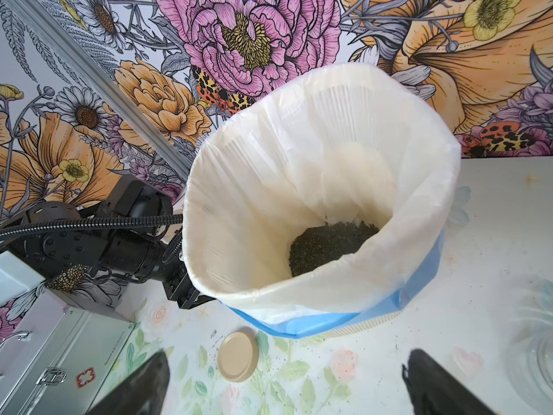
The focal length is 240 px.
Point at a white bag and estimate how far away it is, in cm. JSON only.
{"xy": [340, 149], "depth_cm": 35.7}
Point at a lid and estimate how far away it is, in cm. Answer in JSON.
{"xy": [237, 352], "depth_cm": 46.4}
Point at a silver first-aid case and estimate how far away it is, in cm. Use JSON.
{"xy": [40, 378], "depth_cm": 46.0}
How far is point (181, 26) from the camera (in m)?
0.471
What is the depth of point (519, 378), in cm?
31.4
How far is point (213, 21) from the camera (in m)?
0.444
